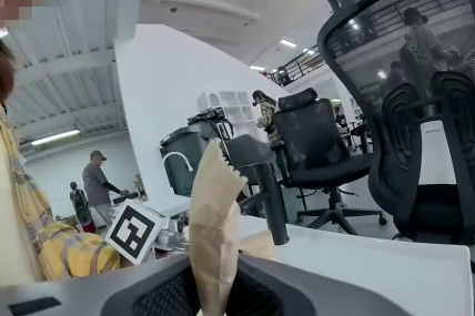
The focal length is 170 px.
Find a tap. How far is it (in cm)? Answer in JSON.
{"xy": [268, 190], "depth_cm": 33.2}
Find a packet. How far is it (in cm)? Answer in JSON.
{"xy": [215, 218], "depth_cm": 7.5}
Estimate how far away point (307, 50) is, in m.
4.337
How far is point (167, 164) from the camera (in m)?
1.643
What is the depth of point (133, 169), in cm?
395.4
